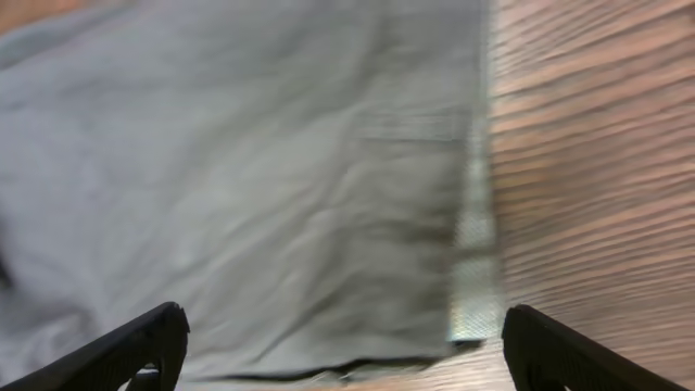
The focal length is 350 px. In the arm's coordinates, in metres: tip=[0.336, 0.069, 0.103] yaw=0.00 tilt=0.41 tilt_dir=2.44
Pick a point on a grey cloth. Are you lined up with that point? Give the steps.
Grey cloth: pixel (232, 130)
Going straight down, the gripper lands at: (407, 225)
Error right in the picture ≈ -0.113 m
Error up in the picture ≈ 0.052 m
Picture right, in the arm's axes = (cos(yaw), sin(yaw)) = (cos(0.00), sin(0.00)) = (1.000, 0.000)
Picture up, in the arm's axes = (-sin(yaw), cos(yaw)) = (0.000, 1.000)
Move = error right · picture right + error up · picture up = -0.113 · (1.000, 0.000) + 0.052 · (0.000, 1.000) = (-0.113, 0.052) m
Target = tip + move = (0.336, 0.069) + (-0.113, 0.052) = (0.223, 0.121) m
Length of the move = √((-0.113)² + 0.052²) = 0.124 m
Lined up (within 0.02 m)? 0.124 ≥ 0.02, so no
